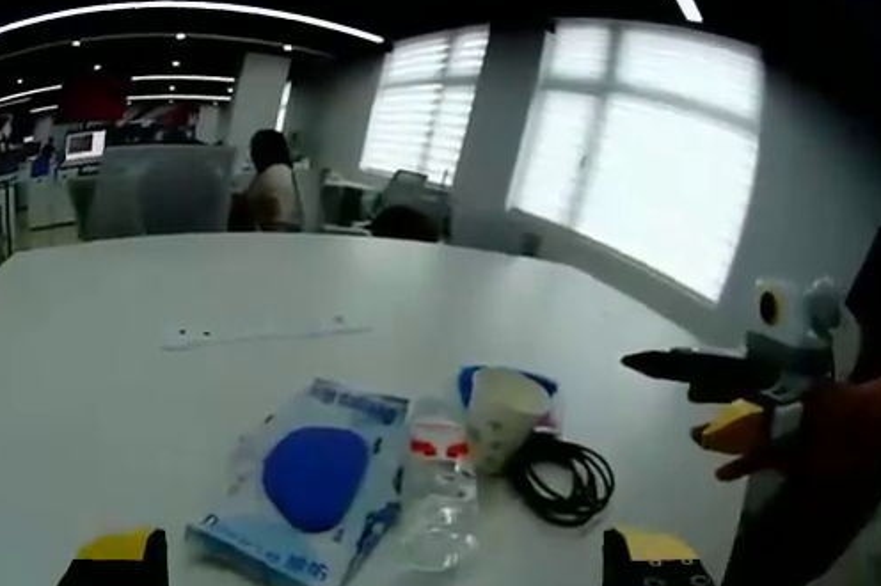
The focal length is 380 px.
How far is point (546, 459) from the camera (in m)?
0.37
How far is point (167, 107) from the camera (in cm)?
388.7
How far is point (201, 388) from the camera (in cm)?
35.2
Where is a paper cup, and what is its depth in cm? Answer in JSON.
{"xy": [508, 407], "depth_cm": 31.0}
